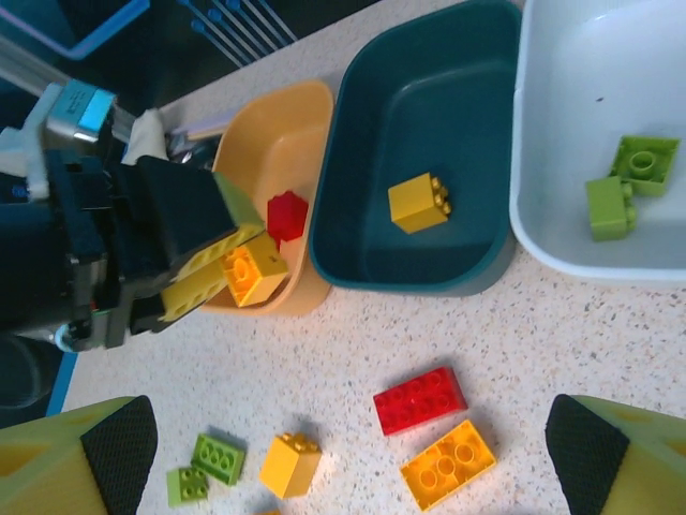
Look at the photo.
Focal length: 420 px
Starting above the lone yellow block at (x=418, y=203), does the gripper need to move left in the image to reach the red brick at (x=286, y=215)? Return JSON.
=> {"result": "yes"}
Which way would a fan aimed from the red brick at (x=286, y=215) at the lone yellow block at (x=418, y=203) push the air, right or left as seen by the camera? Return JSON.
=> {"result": "right"}
